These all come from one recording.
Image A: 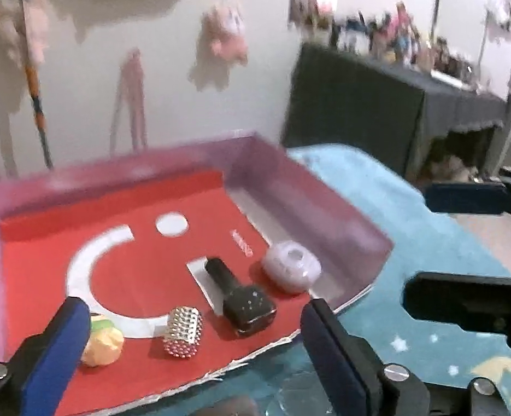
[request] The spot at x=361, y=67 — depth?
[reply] 1.21 m.
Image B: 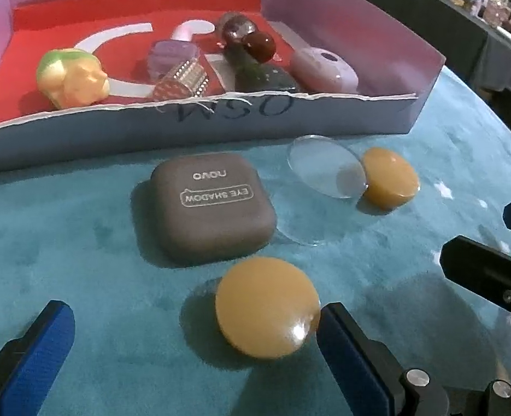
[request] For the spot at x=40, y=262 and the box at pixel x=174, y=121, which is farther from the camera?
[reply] The box at pixel x=174, y=121.
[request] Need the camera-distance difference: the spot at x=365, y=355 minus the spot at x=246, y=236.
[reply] -0.05 m.
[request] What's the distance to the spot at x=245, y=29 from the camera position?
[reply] 0.24 m.
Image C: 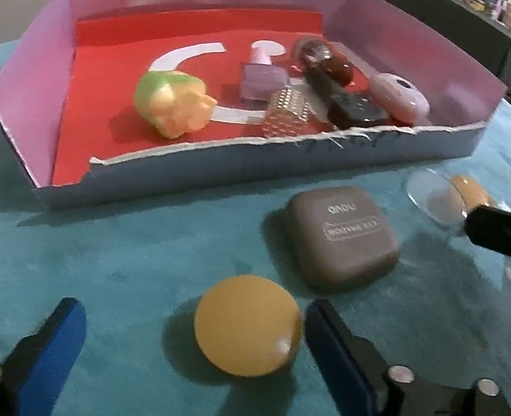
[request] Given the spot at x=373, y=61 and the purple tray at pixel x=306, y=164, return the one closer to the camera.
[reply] The purple tray at pixel x=306, y=164.
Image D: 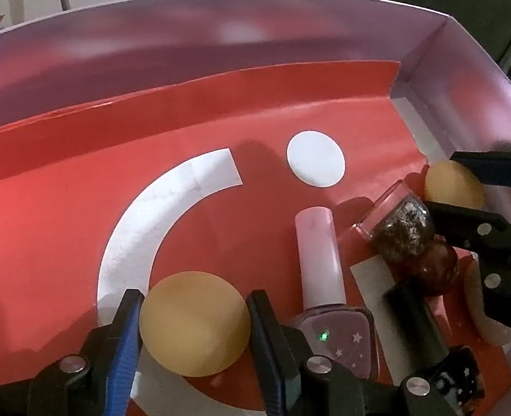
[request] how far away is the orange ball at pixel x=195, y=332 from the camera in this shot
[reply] 0.10 m.
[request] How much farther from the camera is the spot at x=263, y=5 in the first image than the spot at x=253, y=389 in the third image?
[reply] 1.14 m.
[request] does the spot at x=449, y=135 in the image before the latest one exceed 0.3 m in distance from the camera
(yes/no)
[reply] No.
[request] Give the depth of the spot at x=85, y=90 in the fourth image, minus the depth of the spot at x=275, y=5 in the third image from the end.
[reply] -0.22 m.
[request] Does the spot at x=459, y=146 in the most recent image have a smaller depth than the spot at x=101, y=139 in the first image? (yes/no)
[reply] Yes.
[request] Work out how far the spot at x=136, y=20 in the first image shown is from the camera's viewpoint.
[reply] 1.02 m.
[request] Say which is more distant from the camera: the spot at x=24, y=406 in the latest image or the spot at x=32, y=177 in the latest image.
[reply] The spot at x=32, y=177 in the latest image.
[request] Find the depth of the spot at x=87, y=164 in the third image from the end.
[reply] 0.15 m.
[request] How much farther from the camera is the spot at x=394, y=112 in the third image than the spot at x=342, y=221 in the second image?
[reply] 0.07 m.
